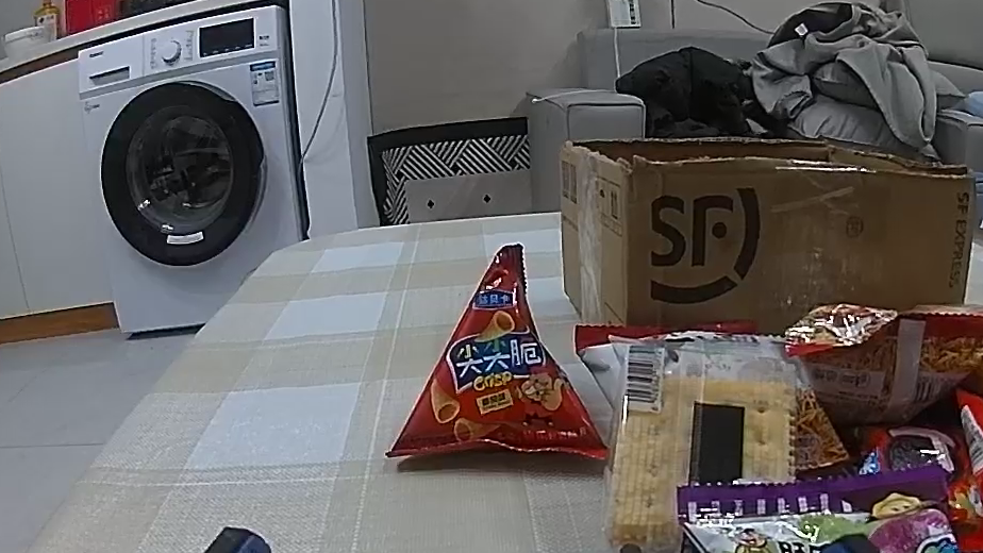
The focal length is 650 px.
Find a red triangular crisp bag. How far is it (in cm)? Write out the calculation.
Location: (500, 376)
Edges: (496, 251), (496, 449)
Span in the image = 449 - 251 = 198 px
Actual span ~ 9.5 cm
Distance from the camera = focal length * actual span / span in the image = 650 * 9.5 / 198 = 31.2 cm
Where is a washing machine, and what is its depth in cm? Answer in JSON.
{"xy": [192, 174], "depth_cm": 180.6}
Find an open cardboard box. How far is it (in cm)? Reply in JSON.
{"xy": [766, 238], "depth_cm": 33.0}
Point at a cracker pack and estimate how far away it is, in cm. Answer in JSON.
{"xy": [702, 446], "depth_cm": 23.0}
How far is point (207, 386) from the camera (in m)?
0.396
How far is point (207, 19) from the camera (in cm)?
162.0
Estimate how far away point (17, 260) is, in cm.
189.8
